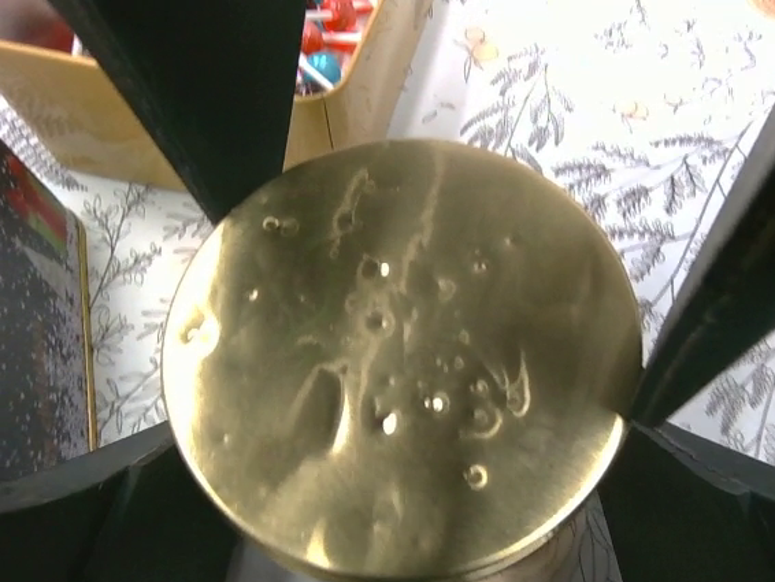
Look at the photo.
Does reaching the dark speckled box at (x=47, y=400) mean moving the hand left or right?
Left.
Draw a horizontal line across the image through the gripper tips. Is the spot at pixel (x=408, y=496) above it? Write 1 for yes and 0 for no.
0.
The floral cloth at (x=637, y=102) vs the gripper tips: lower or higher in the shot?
Higher.
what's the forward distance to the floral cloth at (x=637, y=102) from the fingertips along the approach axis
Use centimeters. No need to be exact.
12 cm.
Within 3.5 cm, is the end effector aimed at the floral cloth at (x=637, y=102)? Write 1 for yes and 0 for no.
0
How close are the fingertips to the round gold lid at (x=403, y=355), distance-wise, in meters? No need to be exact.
0.06 m.
